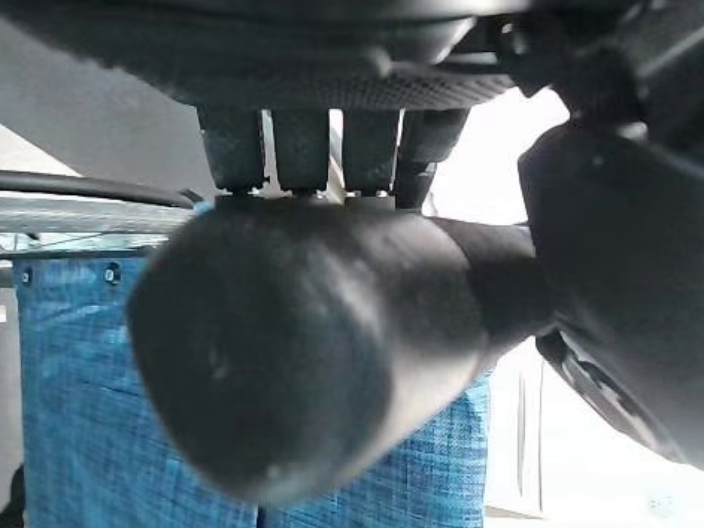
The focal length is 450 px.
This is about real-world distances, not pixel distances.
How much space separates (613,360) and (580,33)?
0.042 m

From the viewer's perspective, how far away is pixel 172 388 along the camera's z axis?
0.054m

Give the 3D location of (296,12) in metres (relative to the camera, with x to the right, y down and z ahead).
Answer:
(-0.006, -0.027, 0.049)

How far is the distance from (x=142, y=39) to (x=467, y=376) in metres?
0.059

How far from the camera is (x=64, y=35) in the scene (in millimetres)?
51

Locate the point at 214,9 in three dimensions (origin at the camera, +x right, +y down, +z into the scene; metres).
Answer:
(-0.015, -0.027, 0.048)

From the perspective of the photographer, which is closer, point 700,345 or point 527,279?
point 700,345

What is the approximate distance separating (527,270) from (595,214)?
0.066 feet

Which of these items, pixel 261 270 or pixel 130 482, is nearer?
pixel 261 270

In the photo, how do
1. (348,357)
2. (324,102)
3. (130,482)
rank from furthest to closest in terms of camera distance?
(130,482)
(324,102)
(348,357)

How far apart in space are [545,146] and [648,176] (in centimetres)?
1.4

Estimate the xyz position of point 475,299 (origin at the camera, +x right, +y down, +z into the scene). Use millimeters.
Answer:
(18, 5, 66)

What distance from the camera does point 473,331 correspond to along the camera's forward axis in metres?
0.063

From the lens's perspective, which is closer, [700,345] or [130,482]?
[700,345]

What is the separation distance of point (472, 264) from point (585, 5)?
0.035 meters

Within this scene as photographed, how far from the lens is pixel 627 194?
52 mm

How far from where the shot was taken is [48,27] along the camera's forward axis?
0.164 ft

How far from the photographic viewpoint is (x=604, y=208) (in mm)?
55

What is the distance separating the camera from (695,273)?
1.98 inches

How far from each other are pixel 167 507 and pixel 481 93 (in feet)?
0.778

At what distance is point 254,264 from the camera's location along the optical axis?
2.06 inches

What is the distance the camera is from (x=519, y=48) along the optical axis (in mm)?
61

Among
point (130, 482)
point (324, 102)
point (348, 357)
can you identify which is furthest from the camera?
point (130, 482)
